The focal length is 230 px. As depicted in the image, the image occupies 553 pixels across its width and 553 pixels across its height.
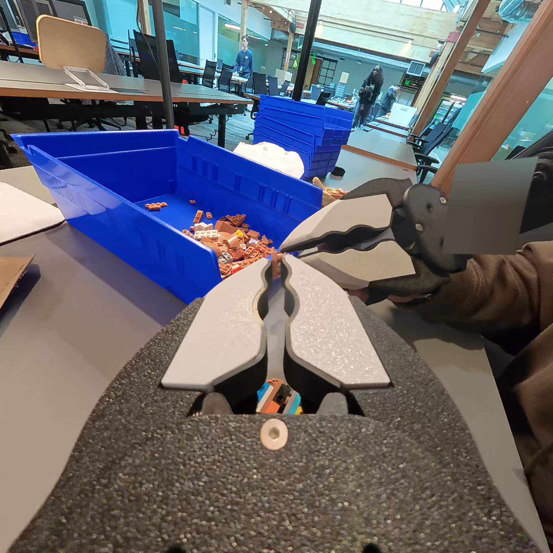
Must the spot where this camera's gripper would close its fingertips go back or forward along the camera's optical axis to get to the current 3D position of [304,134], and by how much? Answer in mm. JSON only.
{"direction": "forward", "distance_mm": 638}

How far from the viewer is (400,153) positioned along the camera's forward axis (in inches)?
69.72

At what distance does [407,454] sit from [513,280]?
1.076ft

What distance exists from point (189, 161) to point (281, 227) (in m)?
0.203

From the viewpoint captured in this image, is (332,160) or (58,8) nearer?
(332,160)

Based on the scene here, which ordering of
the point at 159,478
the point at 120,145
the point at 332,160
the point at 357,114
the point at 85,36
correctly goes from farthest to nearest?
the point at 357,114 > the point at 85,36 > the point at 332,160 > the point at 120,145 > the point at 159,478

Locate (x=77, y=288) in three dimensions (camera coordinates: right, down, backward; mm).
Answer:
(-204, 12, -239)

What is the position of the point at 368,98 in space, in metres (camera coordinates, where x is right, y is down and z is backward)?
(0.970, -1.881, -2.446)

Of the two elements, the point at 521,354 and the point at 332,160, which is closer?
the point at 521,354

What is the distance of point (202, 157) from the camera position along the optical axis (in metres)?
0.382

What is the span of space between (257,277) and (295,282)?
1.8 centimetres

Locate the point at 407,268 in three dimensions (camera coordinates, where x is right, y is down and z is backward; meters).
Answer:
(0.092, -0.006, -0.163)

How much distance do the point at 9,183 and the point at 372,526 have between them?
56.1cm

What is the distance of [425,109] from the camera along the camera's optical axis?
4578mm

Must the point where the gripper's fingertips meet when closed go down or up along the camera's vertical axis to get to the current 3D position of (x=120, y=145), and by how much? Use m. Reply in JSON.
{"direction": "up", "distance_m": 0.177}

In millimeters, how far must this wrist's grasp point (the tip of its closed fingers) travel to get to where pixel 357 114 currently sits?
3136

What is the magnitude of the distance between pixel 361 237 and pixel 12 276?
0.327m

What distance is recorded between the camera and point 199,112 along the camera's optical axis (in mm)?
2168

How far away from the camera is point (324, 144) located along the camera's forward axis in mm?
794

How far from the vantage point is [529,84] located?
1.069m

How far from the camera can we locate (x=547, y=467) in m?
0.179

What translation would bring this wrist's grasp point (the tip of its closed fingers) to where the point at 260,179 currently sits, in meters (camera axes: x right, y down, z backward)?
(-0.024, -0.136, -0.205)

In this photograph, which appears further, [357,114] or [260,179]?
[357,114]

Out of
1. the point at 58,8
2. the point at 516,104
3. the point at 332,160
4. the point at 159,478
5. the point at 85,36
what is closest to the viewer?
the point at 159,478

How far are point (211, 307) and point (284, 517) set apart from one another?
64 mm

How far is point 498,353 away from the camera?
0.997 feet

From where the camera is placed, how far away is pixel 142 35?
2204 millimetres
